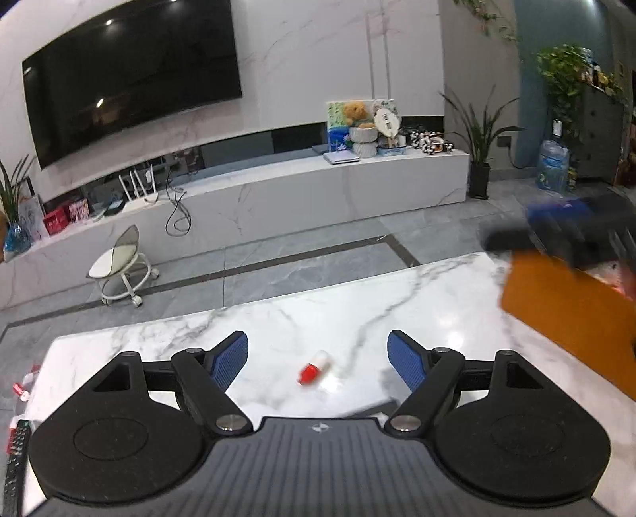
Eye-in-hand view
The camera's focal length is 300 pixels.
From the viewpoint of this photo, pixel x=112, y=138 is 1178 mm away.
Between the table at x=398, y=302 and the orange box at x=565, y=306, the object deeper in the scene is the table.
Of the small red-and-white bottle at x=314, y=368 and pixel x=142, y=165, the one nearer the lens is the small red-and-white bottle at x=314, y=368.
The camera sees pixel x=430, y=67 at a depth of 1380 mm.
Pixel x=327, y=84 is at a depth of 1344 mm.
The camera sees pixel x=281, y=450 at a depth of 53 mm.
